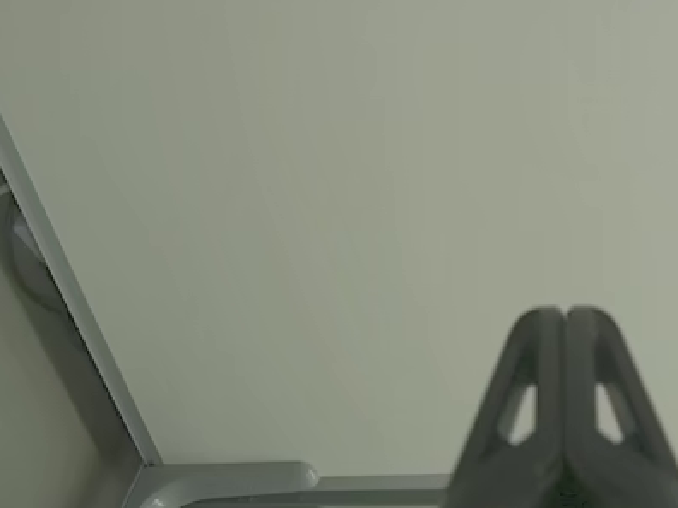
Input: Estimate the distance from the camera to the spot at (499, 47).
Output: About 62.6 centimetres.
Input: Any idea how far the spot at (648, 168) is from the spot at (499, 47)?
Output: About 15.6 centimetres.
Input: From where the camera is, is the spot at (136, 496) the more distant one compared to the spot at (648, 168)?
Output: Yes.
Input: Taking depth into account, what's the distance between the spot at (136, 496) and the spot at (156, 117)?
Output: About 43.6 centimetres.
Input: Camera distance of the spot at (190, 79)?
Output: About 70.6 centimetres.
Input: How far away does the spot at (156, 117) sit from the point where this was shot?
Output: About 73.3 centimetres.
Input: From the camera, how far is the spot at (552, 288)?
Output: About 73.4 centimetres.
